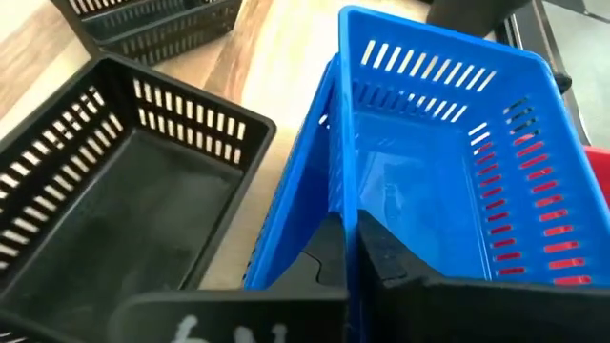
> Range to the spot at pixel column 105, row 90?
About 7.5 inches.
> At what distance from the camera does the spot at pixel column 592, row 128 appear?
About 70.1 inches.
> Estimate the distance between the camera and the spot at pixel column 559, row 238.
About 5.9 inches.
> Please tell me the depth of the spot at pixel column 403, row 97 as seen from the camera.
About 8.3 inches.
